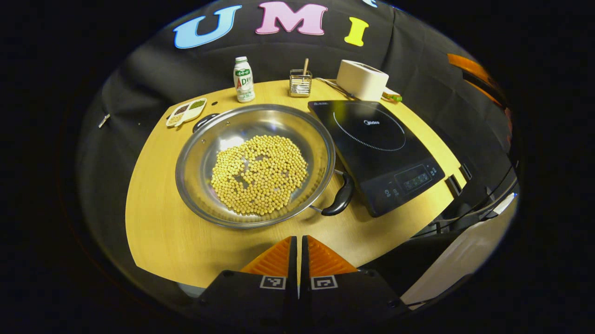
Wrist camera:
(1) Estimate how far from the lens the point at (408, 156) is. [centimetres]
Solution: 26.3 cm
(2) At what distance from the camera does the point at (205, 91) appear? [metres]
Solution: 0.547 m
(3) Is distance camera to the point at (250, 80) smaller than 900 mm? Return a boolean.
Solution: true
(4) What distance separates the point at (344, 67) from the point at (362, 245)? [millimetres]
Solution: 695 mm
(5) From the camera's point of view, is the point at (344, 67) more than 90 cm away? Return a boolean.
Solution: false
